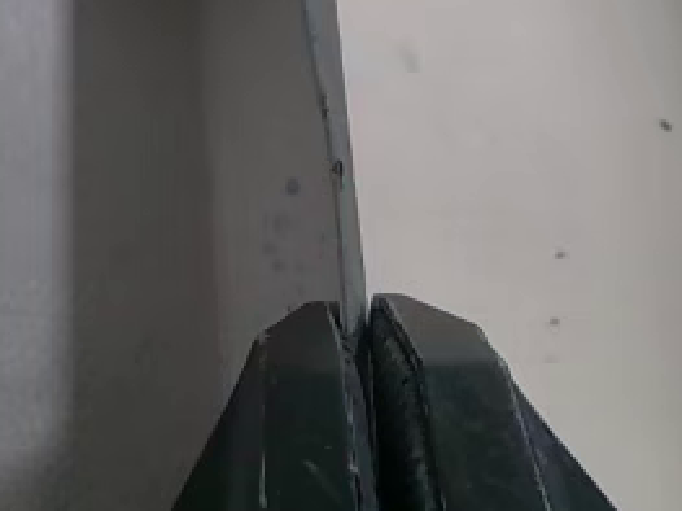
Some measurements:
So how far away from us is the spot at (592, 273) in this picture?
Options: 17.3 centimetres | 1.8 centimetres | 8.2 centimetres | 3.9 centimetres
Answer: 17.3 centimetres
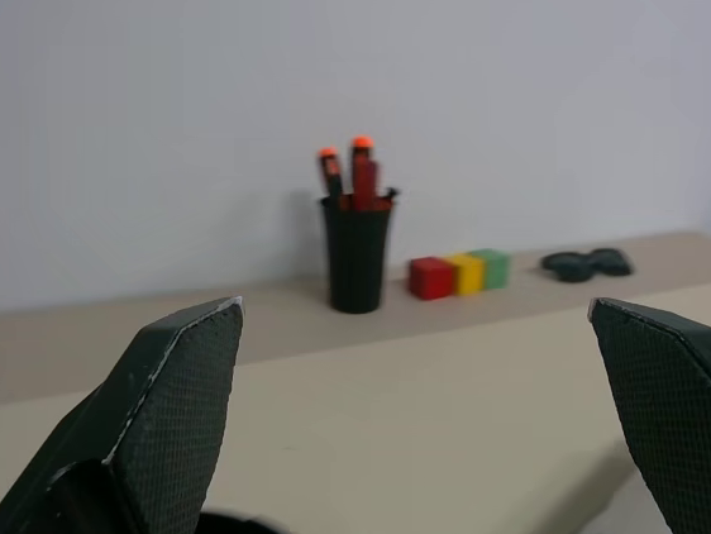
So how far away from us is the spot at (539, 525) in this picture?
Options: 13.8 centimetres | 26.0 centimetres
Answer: 26.0 centimetres
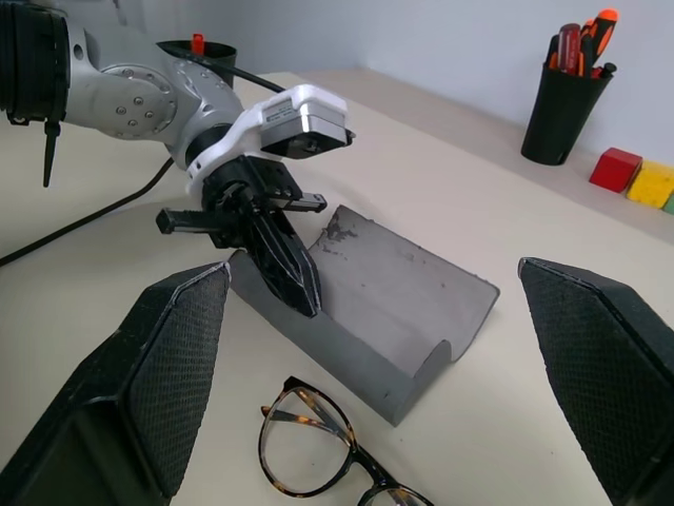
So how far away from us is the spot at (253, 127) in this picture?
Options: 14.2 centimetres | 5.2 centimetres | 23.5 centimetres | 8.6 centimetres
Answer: 23.5 centimetres
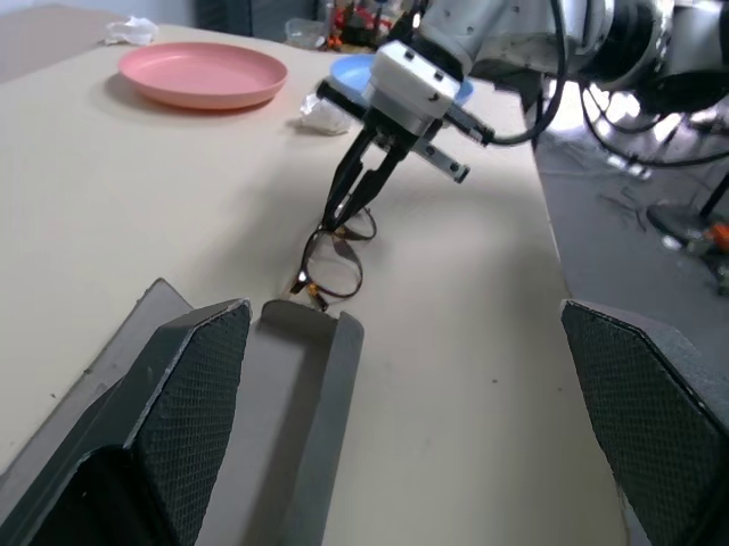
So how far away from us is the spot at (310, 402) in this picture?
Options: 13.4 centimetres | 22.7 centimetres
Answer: 22.7 centimetres
